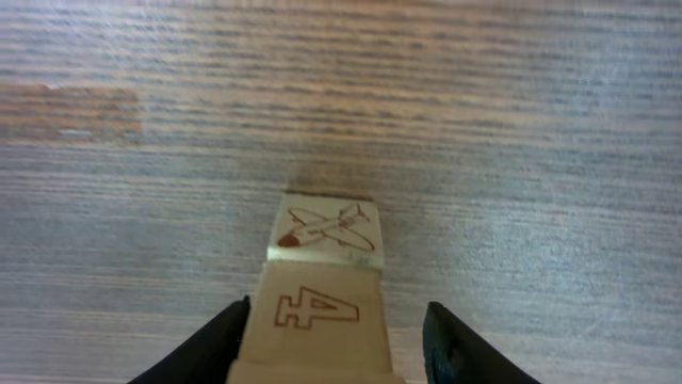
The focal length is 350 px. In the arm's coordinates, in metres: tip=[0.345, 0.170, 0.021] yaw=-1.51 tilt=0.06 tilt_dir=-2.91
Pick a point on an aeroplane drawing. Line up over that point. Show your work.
Aeroplane drawing: pixel (324, 230)
Spot straight below the gripper: (336, 246)
Offset right in the picture ≈ -0.004 m
Offset up in the picture ≈ 0.020 m
Picture right, in the arm's axes = (cos(yaw), sin(yaw)) = (cos(-1.51), sin(-1.51)) = (0.061, -0.998)
Picture up, in the arm's axes = (-sin(yaw), cos(yaw)) = (0.998, 0.061)
Move = offset right × picture right + offset up × picture up = -0.004 × (0.061, -0.998) + 0.020 × (0.998, 0.061) = (0.020, 0.005) m
Goal = tip + move = (0.345, 0.170) + (0.020, 0.005) = (0.365, 0.175) m
Length of the move = √(0.020² + 0.005²) = 0.021 m
Lined up before the move (within 0.02 m)? 0.021 ≥ 0.02, so no
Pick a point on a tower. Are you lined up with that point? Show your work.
Tower: pixel (319, 299)
Spot straight below the gripper: (336, 246)
Offset right in the picture ≈ -0.004 m
Offset up in the picture ≈ 0.017 m (as if seen from straight overhead; perspective puts the point's pixel below the landing spot)
Picture right, in the arm's axes = (cos(yaw), sin(yaw)) = (cos(-1.51), sin(-1.51)) = (0.061, -0.998)
Picture up, in the arm's axes = (-sin(yaw), cos(yaw)) = (0.998, 0.061)
Move = offset right × picture right + offset up × picture up = -0.004 × (0.061, -0.998) + 0.017 × (0.998, 0.061) = (0.017, 0.005) m
Goal = tip + move = (0.345, 0.170) + (0.017, 0.005) = (0.362, 0.175) m
Length of the move = √(0.017² + 0.005²) = 0.018 m
Lined up (within 0.02 m)? 0.018 < 0.02, so yes
